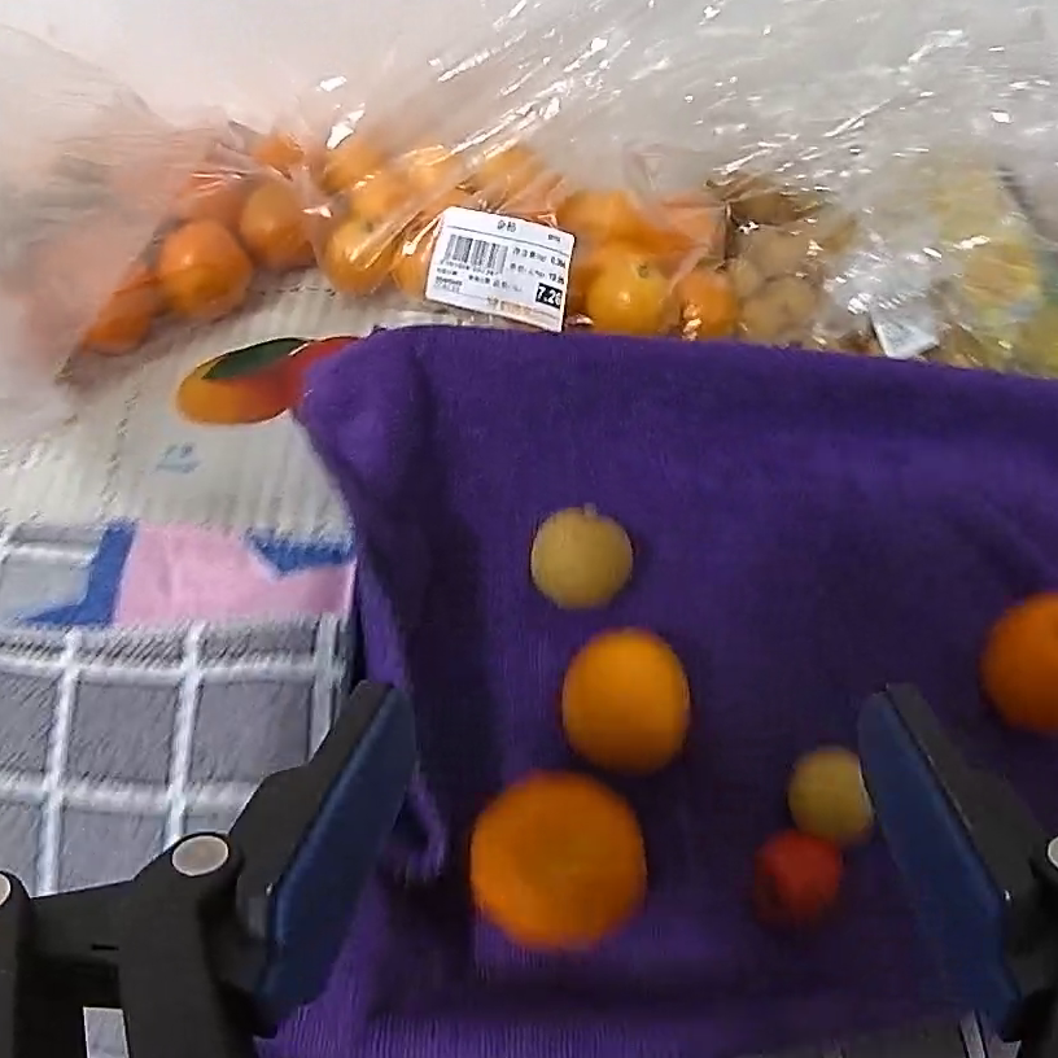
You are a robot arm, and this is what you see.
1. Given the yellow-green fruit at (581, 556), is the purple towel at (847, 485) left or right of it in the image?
Right
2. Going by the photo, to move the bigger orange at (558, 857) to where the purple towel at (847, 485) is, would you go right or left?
Right
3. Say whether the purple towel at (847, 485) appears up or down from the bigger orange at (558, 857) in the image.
Up
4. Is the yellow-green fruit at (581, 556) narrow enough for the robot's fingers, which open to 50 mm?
Yep
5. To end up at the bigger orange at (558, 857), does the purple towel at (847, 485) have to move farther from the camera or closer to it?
Closer
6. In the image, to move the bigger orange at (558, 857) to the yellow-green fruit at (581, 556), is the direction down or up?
Up
